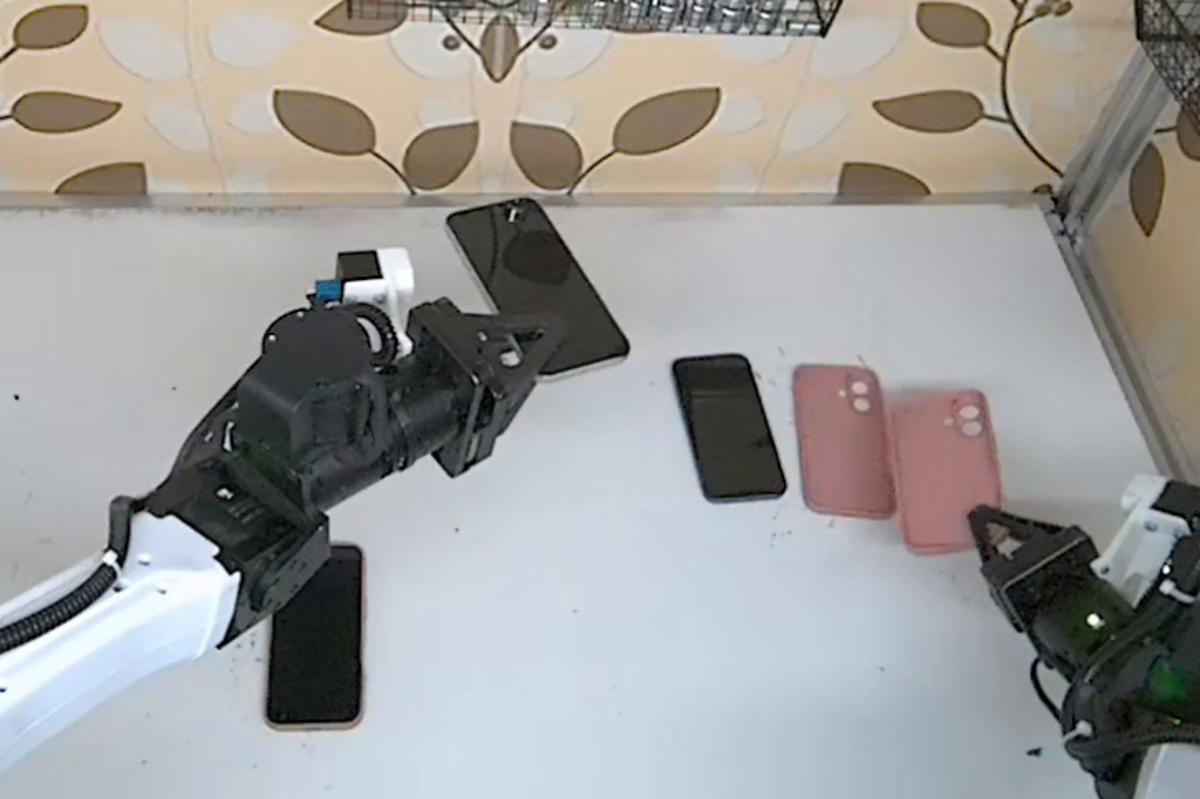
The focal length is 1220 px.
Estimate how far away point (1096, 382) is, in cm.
109.5
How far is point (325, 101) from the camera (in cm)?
116.9
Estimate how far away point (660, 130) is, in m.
1.192
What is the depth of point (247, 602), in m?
0.612
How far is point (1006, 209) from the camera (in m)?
1.219
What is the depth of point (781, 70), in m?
1.141
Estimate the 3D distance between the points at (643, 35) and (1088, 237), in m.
0.526
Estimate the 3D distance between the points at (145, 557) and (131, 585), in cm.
1.9
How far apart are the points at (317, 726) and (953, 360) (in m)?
0.650
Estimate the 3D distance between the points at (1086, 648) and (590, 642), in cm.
33.6
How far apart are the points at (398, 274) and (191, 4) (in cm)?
45.5
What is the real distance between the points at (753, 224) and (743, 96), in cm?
13.5
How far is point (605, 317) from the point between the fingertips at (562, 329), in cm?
3.3
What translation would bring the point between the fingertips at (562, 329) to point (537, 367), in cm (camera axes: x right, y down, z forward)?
-1.9, 2.2, -3.7
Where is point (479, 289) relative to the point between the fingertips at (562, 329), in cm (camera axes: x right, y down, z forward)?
-5.1, -2.5, 1.6
